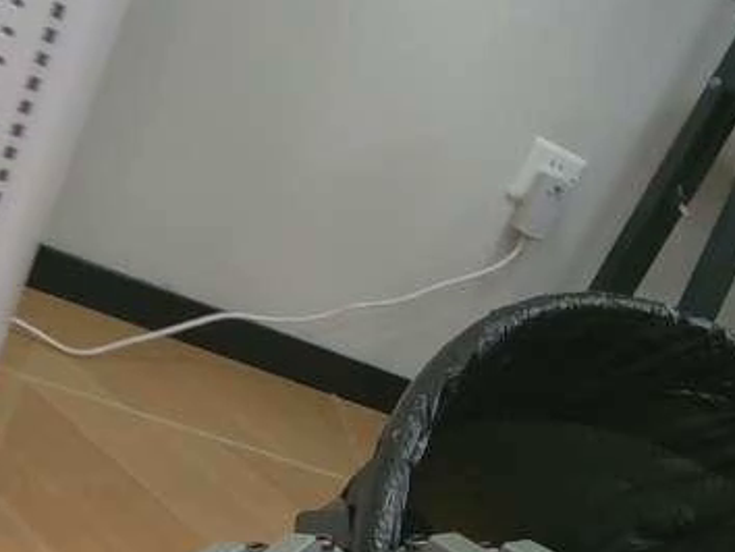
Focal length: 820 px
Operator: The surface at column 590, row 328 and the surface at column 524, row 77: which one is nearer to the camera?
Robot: The surface at column 590, row 328 is nearer the lens.
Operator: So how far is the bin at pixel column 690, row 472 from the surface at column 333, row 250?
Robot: They're about 82.8 cm apart.
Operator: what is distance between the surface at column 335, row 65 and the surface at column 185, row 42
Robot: They're about 18.0 cm apart.
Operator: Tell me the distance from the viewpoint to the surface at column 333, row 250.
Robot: Roughly 108.9 cm from the viewpoint.
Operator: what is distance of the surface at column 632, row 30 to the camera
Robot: Roughly 108.1 cm.
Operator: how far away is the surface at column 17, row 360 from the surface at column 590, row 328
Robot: The distance is about 72.3 cm.
